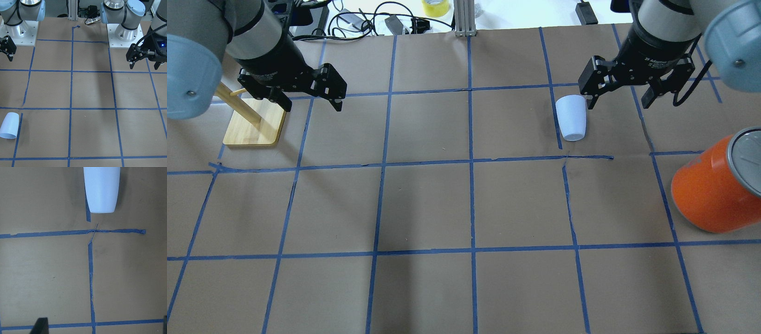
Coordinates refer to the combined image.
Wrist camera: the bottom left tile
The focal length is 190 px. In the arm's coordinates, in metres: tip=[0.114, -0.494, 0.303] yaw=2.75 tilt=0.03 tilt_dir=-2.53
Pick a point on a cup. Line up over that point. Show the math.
Cup: at (102, 183)
Where the gripper would land: (94, 266)
Offset right in the image ≈ 0.015 m
Offset up in the image ≈ 0.180 m
Image right, in the arm's axes = (cos(yaw), sin(yaw)) = (cos(2.75), sin(2.75)) = (-0.924, 0.382)
Image up, in the arm's axes = (-sin(yaw), cos(yaw)) = (-0.382, -0.924)
Move = offset right × image right + offset up × image up = 0.015 × (-0.924, 0.382) + 0.180 × (-0.382, -0.924) = (-0.083, -0.161) m
Goal = tip + move = (0.114, -0.494) + (-0.083, -0.161) = (0.031, -0.655) m
Distance to move = √((-0.083)² + (-0.161)²) = 0.181 m
Lined up already (within 0.02 m)? 0.181 ≥ 0.02, so no
